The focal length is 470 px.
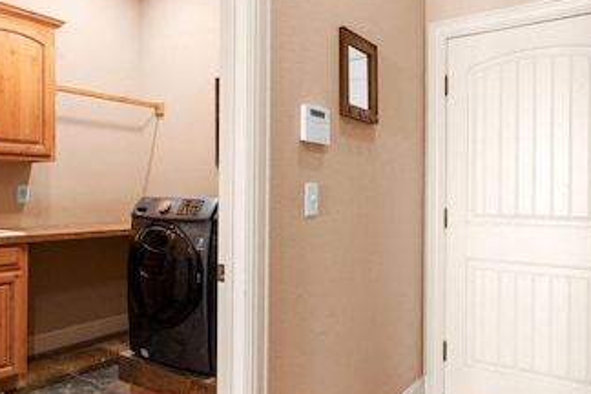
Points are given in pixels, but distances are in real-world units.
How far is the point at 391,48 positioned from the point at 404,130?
0.41 m

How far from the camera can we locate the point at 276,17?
151cm

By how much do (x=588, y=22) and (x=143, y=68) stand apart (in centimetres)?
342

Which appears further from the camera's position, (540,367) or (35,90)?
(35,90)

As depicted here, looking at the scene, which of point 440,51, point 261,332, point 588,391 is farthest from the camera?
point 440,51

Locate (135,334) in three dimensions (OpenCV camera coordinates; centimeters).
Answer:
(-91, 79, 281)

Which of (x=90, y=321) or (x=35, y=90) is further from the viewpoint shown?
(x=90, y=321)

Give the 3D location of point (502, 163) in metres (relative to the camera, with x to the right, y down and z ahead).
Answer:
(1.06, -0.17, 2.35)

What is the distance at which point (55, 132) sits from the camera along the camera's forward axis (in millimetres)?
3511

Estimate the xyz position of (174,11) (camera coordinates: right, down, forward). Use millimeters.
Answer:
(-992, -1544, 3993)

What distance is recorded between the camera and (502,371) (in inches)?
93.6

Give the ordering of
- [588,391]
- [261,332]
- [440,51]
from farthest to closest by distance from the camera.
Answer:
[440,51] > [588,391] > [261,332]

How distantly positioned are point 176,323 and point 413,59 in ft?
6.26

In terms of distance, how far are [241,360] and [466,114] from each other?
175 centimetres

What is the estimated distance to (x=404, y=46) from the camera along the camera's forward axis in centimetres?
237

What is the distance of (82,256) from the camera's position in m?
3.75

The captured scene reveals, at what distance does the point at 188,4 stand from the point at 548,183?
3.07 metres

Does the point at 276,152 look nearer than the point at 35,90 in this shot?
Yes

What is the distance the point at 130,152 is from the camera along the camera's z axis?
13.4ft

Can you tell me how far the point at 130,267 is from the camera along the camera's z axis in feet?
9.58

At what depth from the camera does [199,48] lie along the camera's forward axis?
3.85 m

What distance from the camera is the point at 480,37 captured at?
2.41 m

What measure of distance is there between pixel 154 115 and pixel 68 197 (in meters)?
0.98
